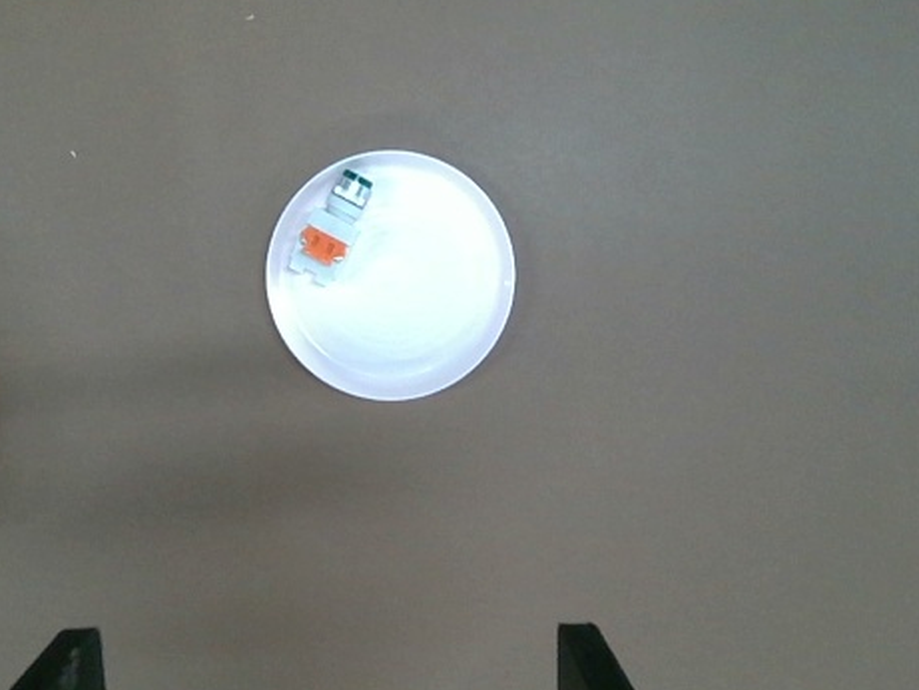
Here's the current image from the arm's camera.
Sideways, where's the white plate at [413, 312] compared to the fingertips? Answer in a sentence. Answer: Centering the tool tip on the white plate calls for a sideways translation of 1.6 inches right.
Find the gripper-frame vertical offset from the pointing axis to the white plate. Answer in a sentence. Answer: The vertical component of the white plate's offset from the gripper axis, in the wrist image, is 1.8 inches up.
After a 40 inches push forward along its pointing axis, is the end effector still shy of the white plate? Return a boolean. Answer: False
